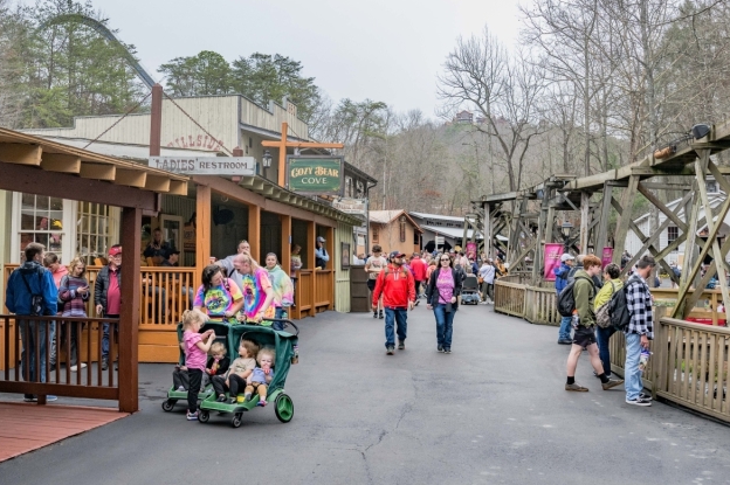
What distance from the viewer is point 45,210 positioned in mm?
13385

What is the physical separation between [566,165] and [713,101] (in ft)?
36.9

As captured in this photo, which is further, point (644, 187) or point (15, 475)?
point (644, 187)

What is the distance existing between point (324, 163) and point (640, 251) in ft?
32.9

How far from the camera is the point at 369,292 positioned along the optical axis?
78.9 ft

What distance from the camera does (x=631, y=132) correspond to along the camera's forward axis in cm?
2674

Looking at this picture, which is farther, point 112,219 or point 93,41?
point 93,41

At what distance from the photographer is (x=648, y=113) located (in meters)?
26.7

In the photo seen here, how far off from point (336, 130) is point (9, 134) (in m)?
51.4

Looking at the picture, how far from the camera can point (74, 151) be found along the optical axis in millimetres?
6658

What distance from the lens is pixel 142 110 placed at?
3327 cm

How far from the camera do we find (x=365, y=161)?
194 feet

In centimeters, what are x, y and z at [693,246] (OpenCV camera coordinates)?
(479, 5, 1101)

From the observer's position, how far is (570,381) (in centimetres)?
994

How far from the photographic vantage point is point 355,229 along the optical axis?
29.0 meters

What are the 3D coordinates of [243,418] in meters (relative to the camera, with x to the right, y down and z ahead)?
(-1.29, 1.88, 8.21)

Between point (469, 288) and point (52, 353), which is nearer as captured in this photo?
point (52, 353)

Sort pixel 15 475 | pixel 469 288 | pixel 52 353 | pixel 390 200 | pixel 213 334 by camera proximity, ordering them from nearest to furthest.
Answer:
pixel 15 475, pixel 213 334, pixel 52 353, pixel 469 288, pixel 390 200

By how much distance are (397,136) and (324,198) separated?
35.7m

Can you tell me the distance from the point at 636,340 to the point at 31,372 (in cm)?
738

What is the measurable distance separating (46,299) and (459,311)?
53.1ft

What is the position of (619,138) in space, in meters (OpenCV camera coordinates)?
(12.39, -5.07, 36.81)

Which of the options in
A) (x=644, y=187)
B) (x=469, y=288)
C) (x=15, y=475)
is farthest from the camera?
(x=469, y=288)
